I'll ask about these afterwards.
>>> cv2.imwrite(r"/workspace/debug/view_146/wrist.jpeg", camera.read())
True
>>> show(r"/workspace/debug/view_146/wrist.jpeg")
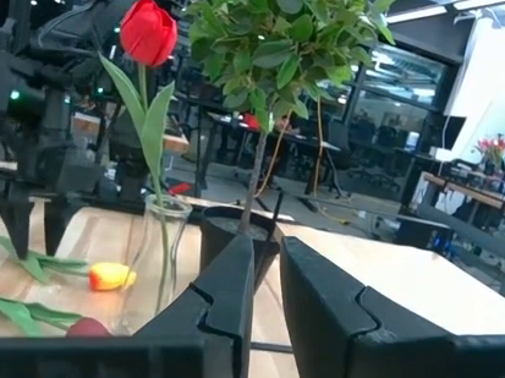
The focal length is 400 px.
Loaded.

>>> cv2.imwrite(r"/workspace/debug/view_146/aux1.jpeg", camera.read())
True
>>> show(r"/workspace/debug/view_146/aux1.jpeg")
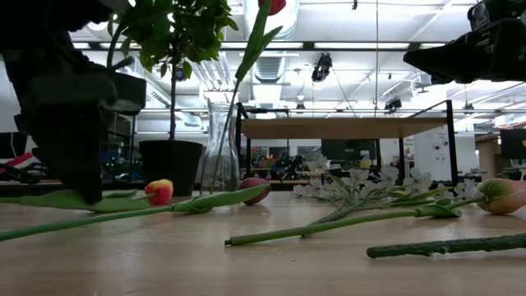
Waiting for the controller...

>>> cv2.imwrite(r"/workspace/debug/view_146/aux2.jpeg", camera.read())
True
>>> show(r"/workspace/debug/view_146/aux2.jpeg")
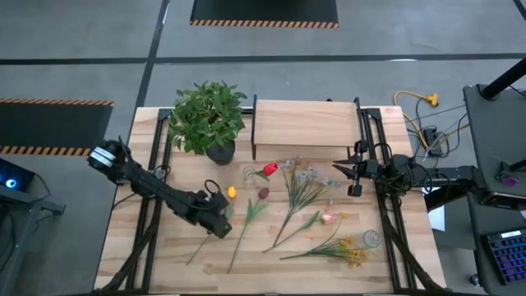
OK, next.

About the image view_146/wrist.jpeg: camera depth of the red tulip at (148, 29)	28.2 cm.
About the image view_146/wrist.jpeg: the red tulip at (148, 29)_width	4.1 cm.
